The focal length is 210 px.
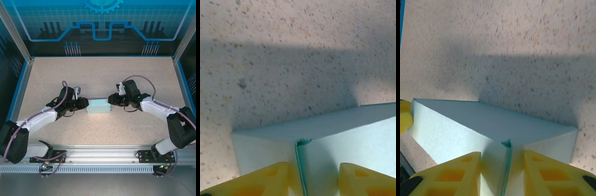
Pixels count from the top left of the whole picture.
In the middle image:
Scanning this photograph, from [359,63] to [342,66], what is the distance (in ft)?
0.104

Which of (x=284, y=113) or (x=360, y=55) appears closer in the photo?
(x=284, y=113)

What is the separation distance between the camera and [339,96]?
0.780ft

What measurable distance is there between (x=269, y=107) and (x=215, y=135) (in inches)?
1.98

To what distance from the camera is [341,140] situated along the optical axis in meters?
0.096

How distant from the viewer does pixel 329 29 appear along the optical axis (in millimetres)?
239

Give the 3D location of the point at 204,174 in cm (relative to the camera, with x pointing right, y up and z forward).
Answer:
(-6.9, -5.7, 15.7)

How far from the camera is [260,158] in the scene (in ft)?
0.405

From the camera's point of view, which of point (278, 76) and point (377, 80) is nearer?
point (278, 76)

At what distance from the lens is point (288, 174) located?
0.082m

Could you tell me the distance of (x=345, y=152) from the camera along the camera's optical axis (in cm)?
9.6

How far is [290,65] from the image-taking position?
0.206 metres

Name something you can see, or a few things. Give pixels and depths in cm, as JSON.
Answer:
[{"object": "box", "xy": [377, 134], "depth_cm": 10.9}]

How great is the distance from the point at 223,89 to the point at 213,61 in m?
0.024

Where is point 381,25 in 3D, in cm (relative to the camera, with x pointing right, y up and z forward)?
(12.4, 10.7, 29.6)

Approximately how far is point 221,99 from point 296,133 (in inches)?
3.34

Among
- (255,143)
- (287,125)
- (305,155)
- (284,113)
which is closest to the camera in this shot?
(305,155)

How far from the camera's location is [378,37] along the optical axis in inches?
11.44
